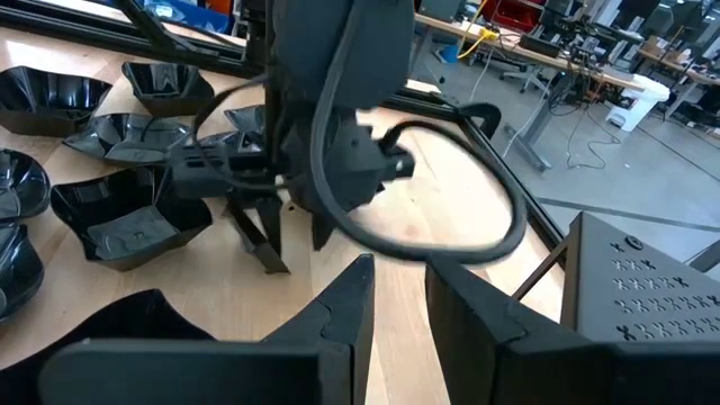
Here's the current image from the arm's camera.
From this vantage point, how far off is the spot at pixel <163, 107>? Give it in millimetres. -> 422 mm
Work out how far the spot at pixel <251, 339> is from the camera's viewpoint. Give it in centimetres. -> 26.1 cm
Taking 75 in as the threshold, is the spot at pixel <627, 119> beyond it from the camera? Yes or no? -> yes
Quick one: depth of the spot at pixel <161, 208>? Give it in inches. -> 12.5 in
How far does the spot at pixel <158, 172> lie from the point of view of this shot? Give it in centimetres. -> 31.8 cm
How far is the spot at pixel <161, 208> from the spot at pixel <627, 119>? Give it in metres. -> 4.734 m
